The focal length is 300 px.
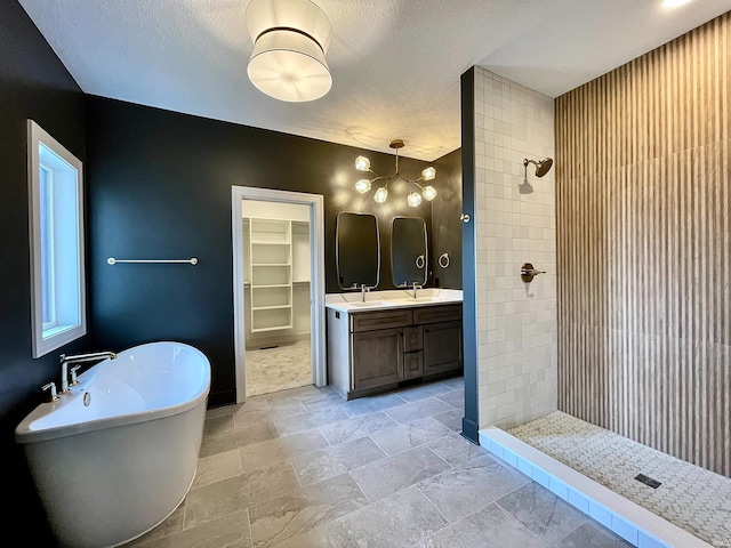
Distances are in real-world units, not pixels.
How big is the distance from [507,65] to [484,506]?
276 cm

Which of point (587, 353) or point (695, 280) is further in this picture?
point (587, 353)

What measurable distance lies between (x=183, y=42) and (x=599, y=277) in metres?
3.23

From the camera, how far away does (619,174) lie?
83.7 inches

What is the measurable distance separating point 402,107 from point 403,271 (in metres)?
1.84

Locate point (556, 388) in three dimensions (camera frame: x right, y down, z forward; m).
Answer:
(1.62, 0.97, 2.56)

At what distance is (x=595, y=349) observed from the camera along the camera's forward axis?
232 centimetres

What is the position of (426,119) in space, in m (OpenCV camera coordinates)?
(0.58, -1.47, 2.87)

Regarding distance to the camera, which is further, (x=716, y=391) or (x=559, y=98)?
(x=559, y=98)

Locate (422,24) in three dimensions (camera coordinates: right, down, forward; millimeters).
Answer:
(325, -1433, 1736)

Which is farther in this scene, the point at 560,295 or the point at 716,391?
the point at 560,295

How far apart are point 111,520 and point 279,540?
29.5 inches

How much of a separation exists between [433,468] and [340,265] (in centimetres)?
212

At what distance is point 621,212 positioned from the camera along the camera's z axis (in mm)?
2123

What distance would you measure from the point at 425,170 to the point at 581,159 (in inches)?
61.4

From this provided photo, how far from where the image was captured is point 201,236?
2754mm

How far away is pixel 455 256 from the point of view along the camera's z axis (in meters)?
3.69

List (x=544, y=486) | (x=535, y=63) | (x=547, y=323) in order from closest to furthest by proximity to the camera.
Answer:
(x=544, y=486) → (x=535, y=63) → (x=547, y=323)

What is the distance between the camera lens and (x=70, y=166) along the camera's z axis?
83.6 inches

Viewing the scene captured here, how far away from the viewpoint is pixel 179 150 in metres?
2.69

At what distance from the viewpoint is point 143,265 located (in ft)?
8.39

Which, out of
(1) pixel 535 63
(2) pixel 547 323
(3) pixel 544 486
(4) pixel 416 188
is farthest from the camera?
(4) pixel 416 188

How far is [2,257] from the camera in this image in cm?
138
